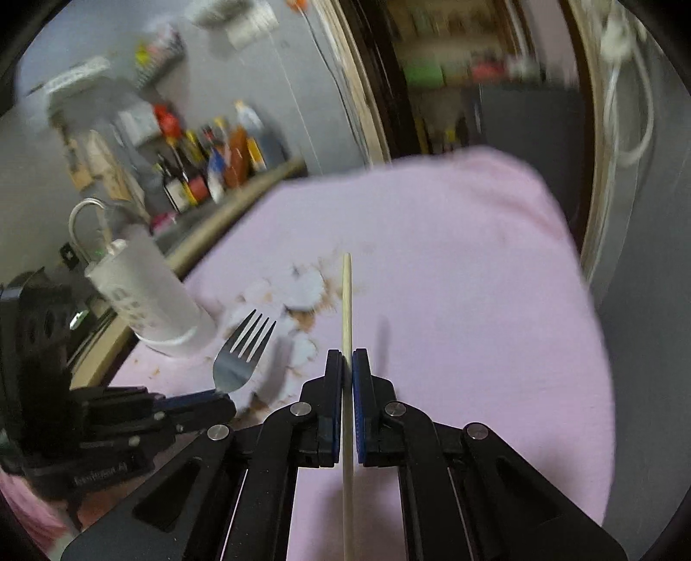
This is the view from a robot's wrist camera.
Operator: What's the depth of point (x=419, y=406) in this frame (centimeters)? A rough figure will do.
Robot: 14 centimeters.
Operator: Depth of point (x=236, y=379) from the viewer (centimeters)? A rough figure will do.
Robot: 16 centimeters.
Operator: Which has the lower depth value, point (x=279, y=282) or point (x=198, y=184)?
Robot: Point (x=279, y=282).
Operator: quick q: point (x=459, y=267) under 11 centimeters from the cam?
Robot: No.
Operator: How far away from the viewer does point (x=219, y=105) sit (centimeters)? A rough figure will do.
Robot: 70 centimeters.
